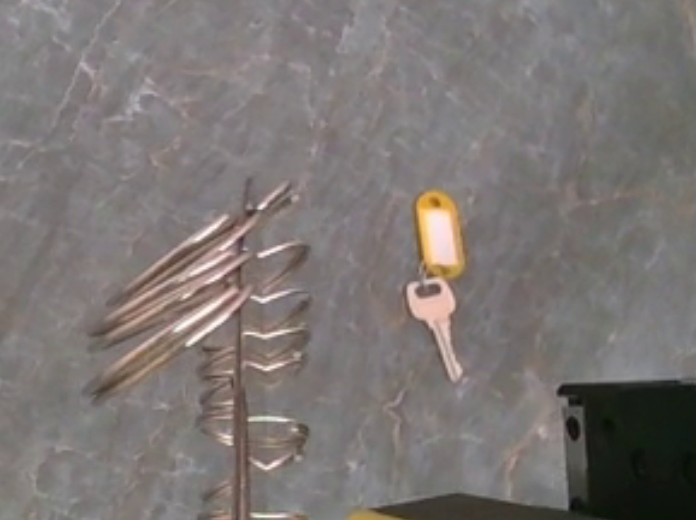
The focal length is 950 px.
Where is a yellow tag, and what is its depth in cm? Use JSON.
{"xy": [441, 251], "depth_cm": 48.2}
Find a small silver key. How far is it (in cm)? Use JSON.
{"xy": [432, 302], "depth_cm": 47.2}
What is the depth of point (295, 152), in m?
0.479
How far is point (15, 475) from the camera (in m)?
0.387
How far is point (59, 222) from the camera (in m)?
0.429
